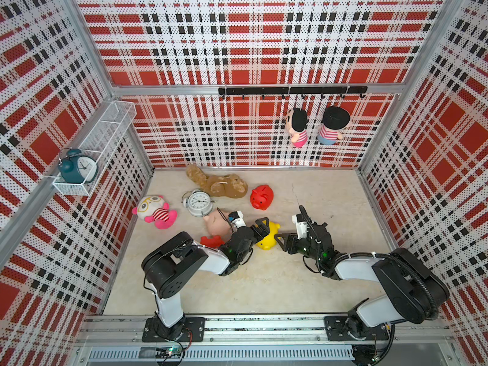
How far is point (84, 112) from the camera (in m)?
0.785
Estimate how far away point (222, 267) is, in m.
0.666
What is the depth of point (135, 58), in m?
0.836
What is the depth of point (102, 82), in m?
0.868
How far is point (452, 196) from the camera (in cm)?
73.4
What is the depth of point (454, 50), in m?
0.724
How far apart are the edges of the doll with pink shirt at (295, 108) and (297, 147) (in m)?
0.170
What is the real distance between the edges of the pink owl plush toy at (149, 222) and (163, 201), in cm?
11.4
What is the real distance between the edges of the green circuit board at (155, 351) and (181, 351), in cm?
10.6
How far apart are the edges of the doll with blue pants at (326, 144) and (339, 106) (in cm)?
16.7
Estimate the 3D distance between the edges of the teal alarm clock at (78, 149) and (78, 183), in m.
0.109
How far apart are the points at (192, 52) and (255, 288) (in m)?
0.901
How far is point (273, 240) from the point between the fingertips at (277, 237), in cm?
2.6
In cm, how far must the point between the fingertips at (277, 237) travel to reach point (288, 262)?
11.4
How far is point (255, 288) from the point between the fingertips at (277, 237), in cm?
20.8
